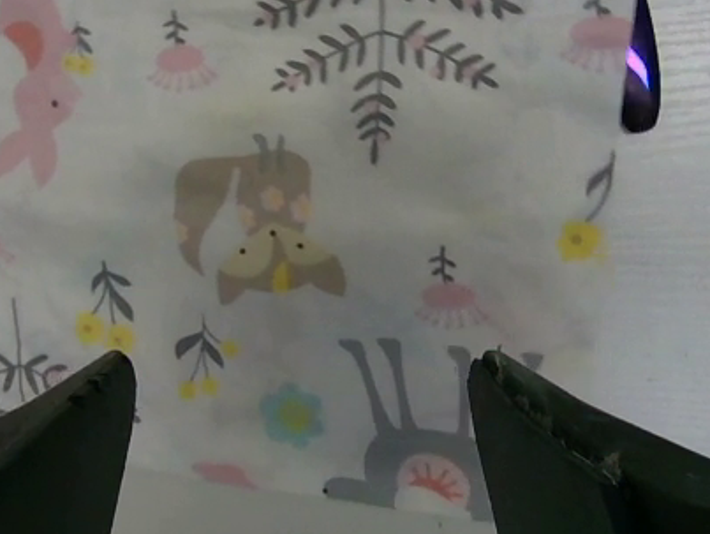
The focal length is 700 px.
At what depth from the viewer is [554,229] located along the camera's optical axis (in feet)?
0.772

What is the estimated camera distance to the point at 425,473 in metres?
0.263

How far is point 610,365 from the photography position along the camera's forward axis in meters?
0.242

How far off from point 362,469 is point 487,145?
0.130 m

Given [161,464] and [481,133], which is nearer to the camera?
[481,133]

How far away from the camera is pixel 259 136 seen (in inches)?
9.71

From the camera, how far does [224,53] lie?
9.54 inches

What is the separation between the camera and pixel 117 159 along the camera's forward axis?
25.9 cm

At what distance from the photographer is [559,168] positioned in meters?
0.231

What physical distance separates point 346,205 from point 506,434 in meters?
0.135

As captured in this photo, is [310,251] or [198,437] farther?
[198,437]

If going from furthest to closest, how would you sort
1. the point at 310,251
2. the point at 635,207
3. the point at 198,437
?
the point at 198,437 > the point at 310,251 > the point at 635,207

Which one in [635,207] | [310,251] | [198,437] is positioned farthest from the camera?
[198,437]

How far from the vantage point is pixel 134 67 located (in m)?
0.249

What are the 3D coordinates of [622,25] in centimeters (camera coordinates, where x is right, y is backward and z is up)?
(8.3, -21.8, 7.5)

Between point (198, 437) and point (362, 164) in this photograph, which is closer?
point (362, 164)

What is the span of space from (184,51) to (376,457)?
16.6cm

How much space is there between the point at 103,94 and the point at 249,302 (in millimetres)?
96

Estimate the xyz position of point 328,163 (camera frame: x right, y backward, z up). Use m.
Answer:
(-0.010, -0.244, 0.037)

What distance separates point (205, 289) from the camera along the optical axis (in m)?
0.264

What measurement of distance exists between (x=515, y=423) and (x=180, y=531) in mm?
217

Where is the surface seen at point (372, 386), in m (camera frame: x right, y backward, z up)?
(0.006, -0.260, -0.045)

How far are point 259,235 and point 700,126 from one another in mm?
150
